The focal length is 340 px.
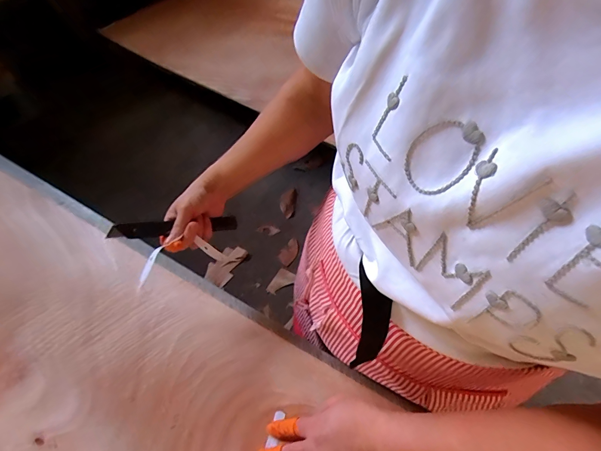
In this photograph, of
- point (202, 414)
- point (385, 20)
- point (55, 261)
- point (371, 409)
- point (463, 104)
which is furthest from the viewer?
point (55, 261)

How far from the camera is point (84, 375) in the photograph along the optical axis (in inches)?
18.97

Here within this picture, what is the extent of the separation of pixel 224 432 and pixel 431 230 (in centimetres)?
39.6

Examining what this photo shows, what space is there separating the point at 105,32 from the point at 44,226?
2134 mm

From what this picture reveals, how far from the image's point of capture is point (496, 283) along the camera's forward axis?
0.18m

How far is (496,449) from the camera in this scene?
0.871 ft

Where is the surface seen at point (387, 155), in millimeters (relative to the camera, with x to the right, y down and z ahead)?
(55, -44, 211)

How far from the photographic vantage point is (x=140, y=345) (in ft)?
1.68

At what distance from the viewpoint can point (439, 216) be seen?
0.19 m

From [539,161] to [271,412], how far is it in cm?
43.8

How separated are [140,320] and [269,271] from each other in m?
0.91

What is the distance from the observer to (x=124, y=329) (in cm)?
52.7

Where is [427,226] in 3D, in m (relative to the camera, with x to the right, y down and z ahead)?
(0.077, 0.001, 0.203)

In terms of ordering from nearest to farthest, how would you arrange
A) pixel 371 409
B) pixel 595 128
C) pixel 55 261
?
pixel 595 128, pixel 371 409, pixel 55 261

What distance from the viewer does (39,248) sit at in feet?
2.03

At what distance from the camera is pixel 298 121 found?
45.3 centimetres

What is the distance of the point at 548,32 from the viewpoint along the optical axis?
5.89 inches

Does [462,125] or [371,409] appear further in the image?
[371,409]

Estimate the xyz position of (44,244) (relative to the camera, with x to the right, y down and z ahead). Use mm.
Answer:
(-460, 34, 624)

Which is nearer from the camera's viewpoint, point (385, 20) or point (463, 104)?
point (463, 104)

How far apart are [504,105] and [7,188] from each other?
34.83 inches

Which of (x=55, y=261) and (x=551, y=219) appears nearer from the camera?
(x=551, y=219)

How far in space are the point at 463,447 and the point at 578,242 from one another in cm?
22.6
